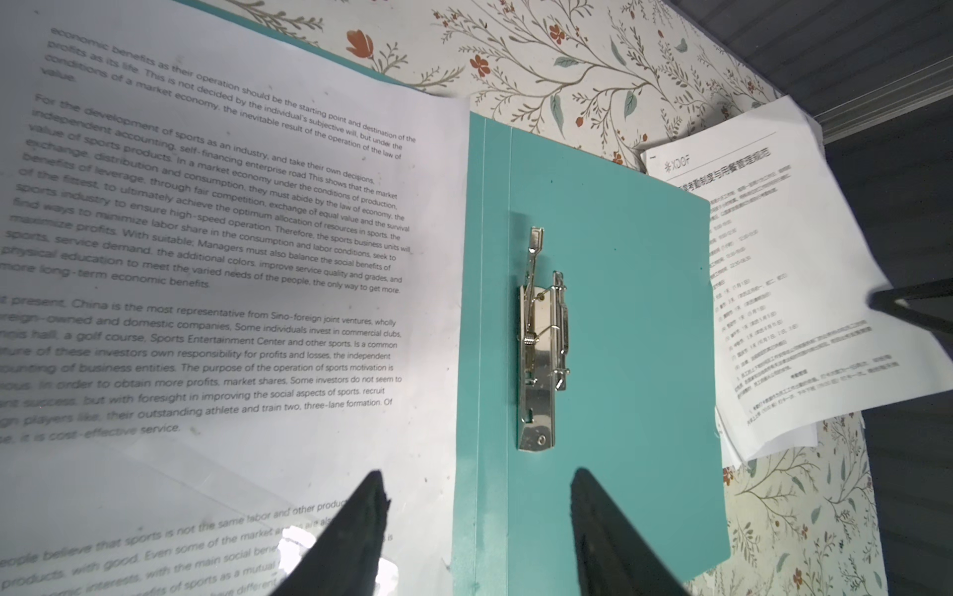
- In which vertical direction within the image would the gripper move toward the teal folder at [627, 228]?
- up
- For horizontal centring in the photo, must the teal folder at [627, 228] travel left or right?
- left
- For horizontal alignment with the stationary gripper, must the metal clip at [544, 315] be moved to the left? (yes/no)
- yes
